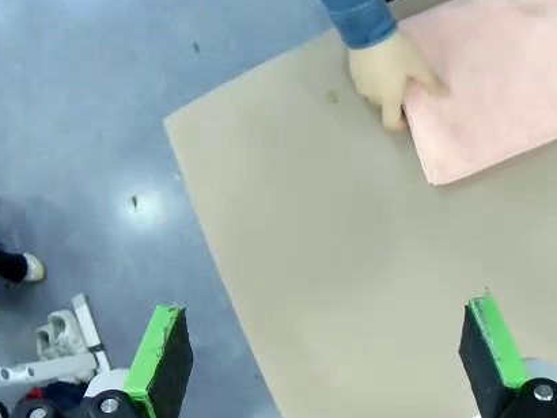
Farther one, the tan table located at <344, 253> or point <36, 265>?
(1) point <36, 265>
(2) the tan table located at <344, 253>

1

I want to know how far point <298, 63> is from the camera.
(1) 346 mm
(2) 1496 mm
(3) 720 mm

3

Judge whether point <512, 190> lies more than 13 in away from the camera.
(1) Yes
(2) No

1

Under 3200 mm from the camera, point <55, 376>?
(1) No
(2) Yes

2

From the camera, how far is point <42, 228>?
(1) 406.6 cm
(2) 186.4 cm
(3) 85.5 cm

2

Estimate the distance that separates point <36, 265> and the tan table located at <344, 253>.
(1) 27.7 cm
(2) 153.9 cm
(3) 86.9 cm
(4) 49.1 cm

2

